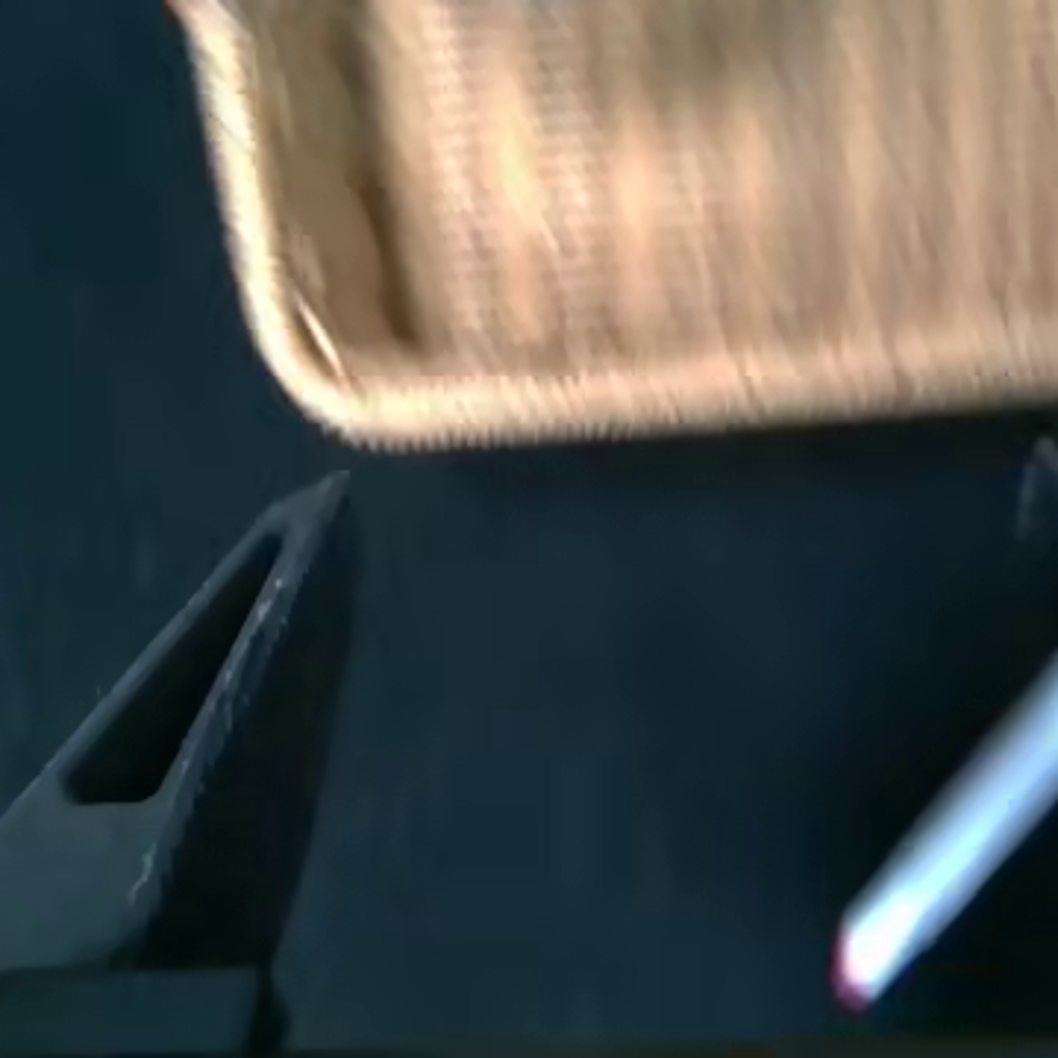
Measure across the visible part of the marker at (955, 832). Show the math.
Physical size: about 2.8 cm
Opposite edges: (928, 809), (998, 867)
Size in the image = sqrt((998 - 928)^2 + (867 - 809)^2) = 91 px
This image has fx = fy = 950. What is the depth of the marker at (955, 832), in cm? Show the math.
Distance from the camera = focal length * physical size / size in the image = 950 * 2.8 / 91 = 29.2 cm
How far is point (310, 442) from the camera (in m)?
0.27
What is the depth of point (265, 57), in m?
0.20
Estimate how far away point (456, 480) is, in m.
0.27
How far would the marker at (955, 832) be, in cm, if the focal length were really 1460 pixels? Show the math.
Distance from the camera = focal length * physical size / size in the image = 1460 * 2.8 / 91 = 44.9 cm
